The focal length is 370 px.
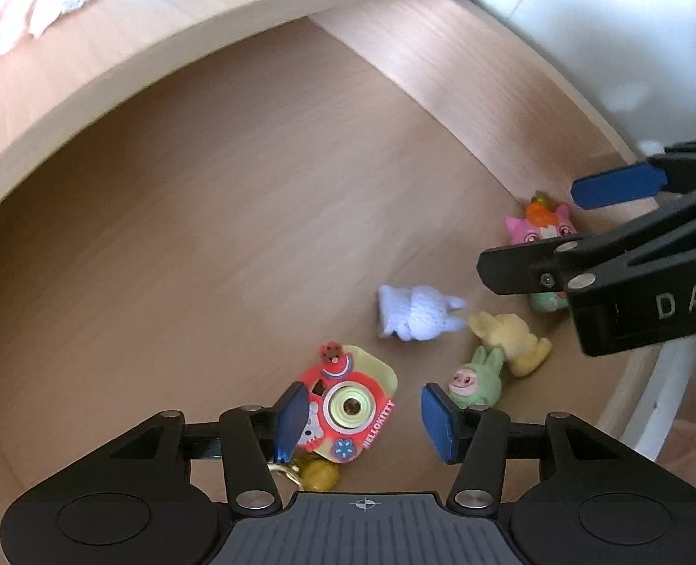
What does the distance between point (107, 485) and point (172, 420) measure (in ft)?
0.103

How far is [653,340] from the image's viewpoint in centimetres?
7.1

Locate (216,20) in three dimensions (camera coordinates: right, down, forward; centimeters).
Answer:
(-5.0, -9.9, 10.6)

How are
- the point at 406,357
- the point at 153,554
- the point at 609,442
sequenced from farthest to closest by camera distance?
the point at 406,357
the point at 609,442
the point at 153,554

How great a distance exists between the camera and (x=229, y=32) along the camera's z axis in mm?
115

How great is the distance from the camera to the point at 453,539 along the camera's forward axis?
4.7 cm

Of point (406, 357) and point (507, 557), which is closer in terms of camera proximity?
point (507, 557)

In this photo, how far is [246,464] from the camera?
7.0 cm

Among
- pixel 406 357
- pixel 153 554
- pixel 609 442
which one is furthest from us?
pixel 406 357

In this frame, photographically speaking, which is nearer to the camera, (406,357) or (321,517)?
(321,517)

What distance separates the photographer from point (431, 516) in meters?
0.053

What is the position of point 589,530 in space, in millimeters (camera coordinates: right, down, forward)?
(40, 41, 41)

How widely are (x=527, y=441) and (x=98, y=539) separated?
0.098m

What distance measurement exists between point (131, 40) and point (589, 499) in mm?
187

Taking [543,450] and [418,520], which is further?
[543,450]

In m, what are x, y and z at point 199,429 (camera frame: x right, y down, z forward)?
(-0.040, 0.038, 0.086)

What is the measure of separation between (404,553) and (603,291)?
76 mm

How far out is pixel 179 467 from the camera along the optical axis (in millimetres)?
68

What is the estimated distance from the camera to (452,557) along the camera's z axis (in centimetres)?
4.3

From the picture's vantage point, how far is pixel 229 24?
111mm

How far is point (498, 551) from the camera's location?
1.68 inches

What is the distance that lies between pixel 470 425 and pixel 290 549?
2.50 inches

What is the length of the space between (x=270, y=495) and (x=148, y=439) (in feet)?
0.135
